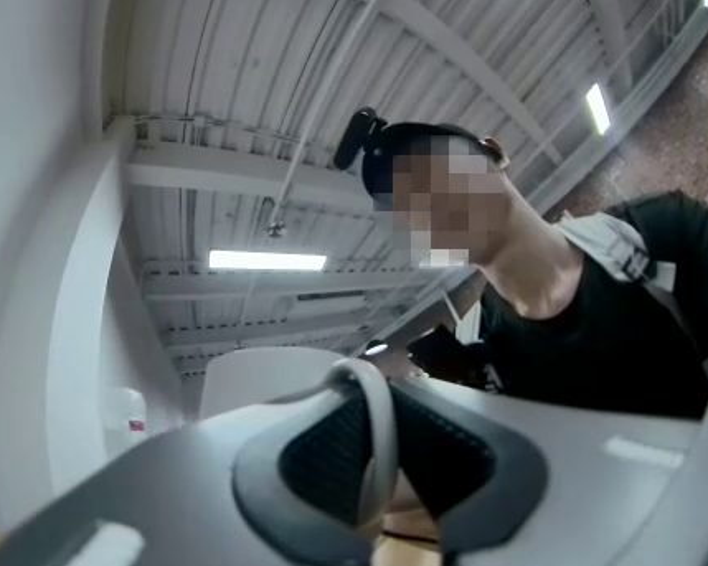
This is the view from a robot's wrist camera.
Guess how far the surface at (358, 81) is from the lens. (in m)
Approximately 1.442 m.
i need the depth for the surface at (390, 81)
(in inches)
Approximately 58.7 in.
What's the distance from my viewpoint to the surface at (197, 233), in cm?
Looks like 206.5 cm.
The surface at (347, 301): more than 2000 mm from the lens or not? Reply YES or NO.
YES
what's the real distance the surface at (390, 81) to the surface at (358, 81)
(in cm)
I'd say 25.2 cm.
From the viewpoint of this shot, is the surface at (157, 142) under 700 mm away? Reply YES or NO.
NO
